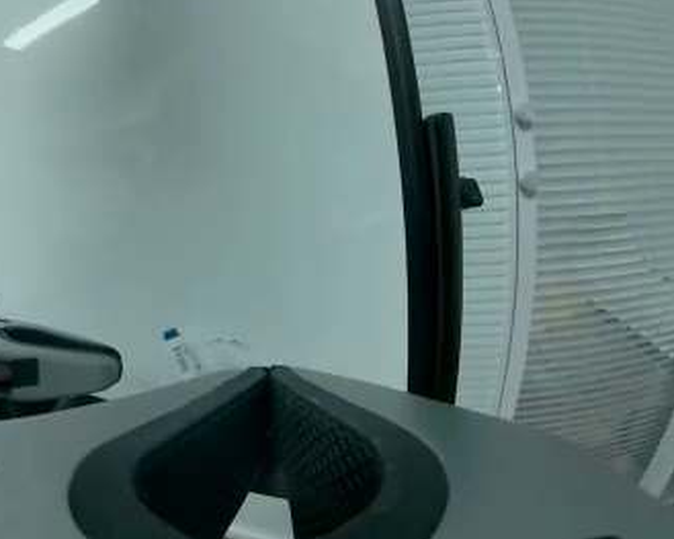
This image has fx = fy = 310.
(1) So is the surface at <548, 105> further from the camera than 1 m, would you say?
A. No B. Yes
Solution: A
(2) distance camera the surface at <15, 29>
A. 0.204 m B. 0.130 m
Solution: A
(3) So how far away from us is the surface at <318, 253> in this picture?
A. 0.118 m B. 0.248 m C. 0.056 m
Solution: B
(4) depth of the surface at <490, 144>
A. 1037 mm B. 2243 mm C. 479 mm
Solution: C
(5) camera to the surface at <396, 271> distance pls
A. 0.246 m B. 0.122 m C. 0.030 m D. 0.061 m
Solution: A
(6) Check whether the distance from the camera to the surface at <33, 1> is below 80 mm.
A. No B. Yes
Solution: A
